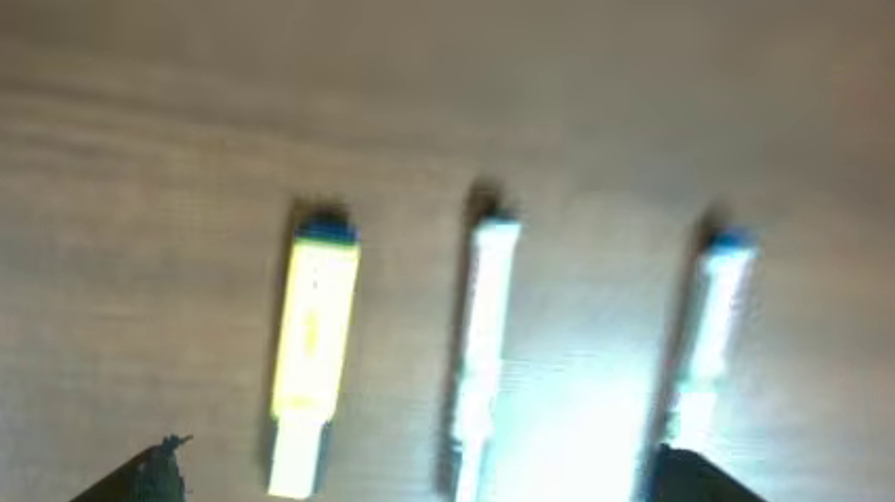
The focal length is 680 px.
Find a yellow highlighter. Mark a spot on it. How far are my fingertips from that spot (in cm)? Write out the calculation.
Where the fingertips would meet: pixel (421, 481), depth ≈ 9.5 cm
Yellow highlighter: pixel (324, 261), depth ≈ 27.1 cm
Forward = object depth − fingertip depth = 27.1 − 9.5 = 17.6 cm
Right of the fingertips ≈ -3.9 cm
Down from the fingertips ≈ -2.3 cm
Straight-line distance = √(forward² + right² + down²) = √(17.6² + (-3.9)² + (-2.3)²) = 18.2 cm
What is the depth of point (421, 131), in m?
0.279
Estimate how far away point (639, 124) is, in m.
0.288
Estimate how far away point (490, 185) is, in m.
0.286
